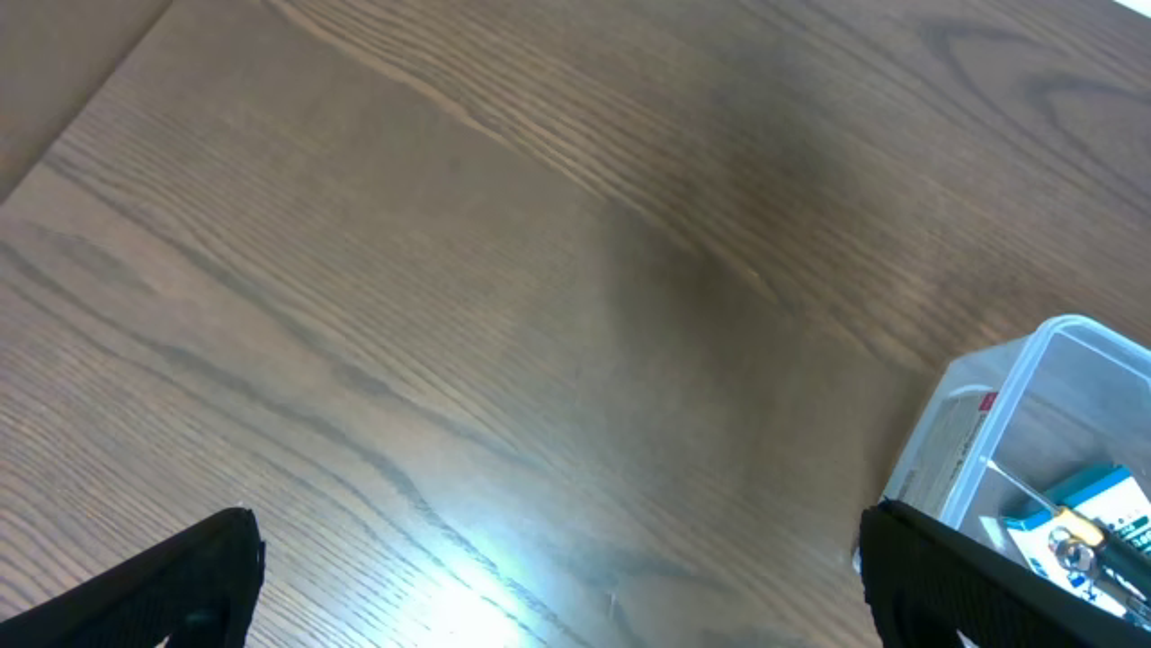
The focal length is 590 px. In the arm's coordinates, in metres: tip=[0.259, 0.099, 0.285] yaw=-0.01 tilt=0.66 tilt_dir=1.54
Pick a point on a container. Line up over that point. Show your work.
Container: pixel (1008, 405)
Where the gripper would land: (569, 469)
Offset right in the picture ≈ 0.226 m
Offset up in the picture ≈ 0.036 m
Picture right, in the arm's axes = (cos(yaw), sin(yaw)) = (cos(-0.01), sin(-0.01)) = (1.000, -0.010)
Picture up, in the arm's axes = (-sin(yaw), cos(yaw)) = (0.010, 1.000)
Move = offset right × picture right + offset up × picture up = 0.226 × (1.000, -0.010) + 0.036 × (0.010, 1.000) = (0.226, 0.034) m
Goal = tip + move = (0.259, 0.099) + (0.226, 0.034) = (0.485, 0.133) m
Distance to move = √(0.226² + 0.034²) = 0.229 m
Lined up to begin with (within 0.02 m)? 0.229 ≥ 0.02, so no
